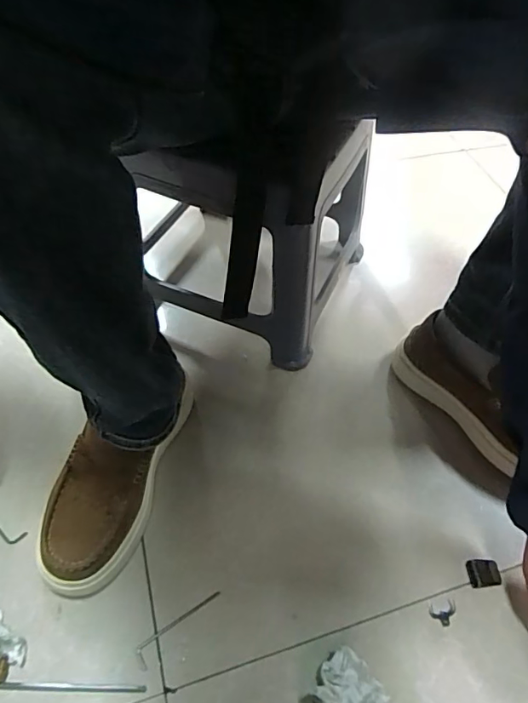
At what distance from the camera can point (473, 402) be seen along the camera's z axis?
0.568 meters

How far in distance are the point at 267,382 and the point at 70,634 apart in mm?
365

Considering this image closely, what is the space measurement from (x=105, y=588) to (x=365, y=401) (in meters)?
0.385

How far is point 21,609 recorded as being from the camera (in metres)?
0.482

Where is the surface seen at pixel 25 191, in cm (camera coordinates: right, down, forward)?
(-11.5, -7.7, 24.2)

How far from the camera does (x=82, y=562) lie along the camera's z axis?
1.532 ft

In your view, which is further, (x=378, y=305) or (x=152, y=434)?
(x=378, y=305)

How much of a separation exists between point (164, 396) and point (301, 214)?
231 mm

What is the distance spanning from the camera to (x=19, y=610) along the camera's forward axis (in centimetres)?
48.1

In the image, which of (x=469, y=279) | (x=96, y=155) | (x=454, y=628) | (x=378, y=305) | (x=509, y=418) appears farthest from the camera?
(x=378, y=305)

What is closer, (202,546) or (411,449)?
(202,546)

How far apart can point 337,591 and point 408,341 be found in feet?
1.077

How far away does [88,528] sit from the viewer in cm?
48.1

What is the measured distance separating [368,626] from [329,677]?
0.062m

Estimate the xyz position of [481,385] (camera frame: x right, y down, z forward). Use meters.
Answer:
(0.262, 0.042, 0.561)

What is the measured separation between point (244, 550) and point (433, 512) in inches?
8.77

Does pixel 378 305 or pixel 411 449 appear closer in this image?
pixel 411 449

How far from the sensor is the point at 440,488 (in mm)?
560

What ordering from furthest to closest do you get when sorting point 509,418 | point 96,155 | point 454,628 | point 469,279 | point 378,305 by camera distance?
point 378,305
point 469,279
point 454,628
point 509,418
point 96,155

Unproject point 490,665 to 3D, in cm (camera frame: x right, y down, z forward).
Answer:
(22.6, 31.4, 45.2)

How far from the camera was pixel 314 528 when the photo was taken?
531 mm

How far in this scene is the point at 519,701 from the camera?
433 millimetres

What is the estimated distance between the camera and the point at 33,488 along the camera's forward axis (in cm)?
56.6
